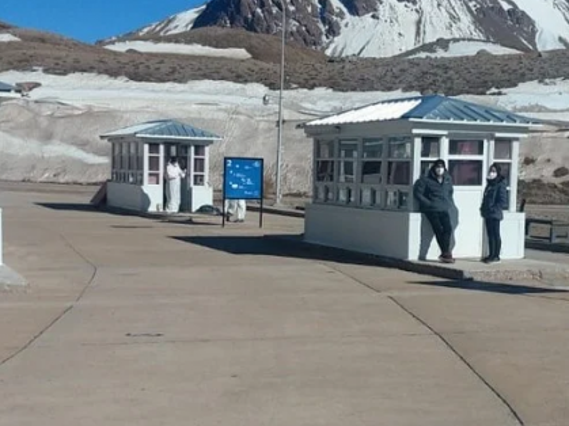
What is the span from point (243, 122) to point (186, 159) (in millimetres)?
20621

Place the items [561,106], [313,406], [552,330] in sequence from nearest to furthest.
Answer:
1. [313,406]
2. [552,330]
3. [561,106]

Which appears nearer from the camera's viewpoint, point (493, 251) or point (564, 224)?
point (493, 251)

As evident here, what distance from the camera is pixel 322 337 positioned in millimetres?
9809

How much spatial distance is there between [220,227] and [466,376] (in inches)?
703

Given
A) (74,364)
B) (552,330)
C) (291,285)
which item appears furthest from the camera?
(291,285)

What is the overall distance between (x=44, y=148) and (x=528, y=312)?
1722 inches

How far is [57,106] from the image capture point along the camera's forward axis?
55818mm

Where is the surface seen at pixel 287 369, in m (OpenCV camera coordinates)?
(0.02, 1.21, 8.33)

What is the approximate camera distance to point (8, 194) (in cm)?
3918

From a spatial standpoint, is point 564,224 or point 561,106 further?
point 561,106

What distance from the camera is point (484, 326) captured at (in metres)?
10.4

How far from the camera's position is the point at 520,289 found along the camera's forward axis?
43.8ft

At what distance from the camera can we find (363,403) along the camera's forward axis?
23.5 ft

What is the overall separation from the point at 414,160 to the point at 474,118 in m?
1.06

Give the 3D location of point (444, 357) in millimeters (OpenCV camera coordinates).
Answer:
(1311, 1183, 8772)

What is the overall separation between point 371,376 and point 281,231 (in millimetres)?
16564

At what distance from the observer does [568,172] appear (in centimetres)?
4227

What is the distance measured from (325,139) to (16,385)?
465 inches

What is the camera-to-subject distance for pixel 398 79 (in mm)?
60016

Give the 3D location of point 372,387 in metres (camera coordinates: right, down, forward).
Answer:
(0.63, 1.24, 7.67)

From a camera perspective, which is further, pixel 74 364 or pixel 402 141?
pixel 402 141

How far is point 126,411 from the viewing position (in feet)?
22.9
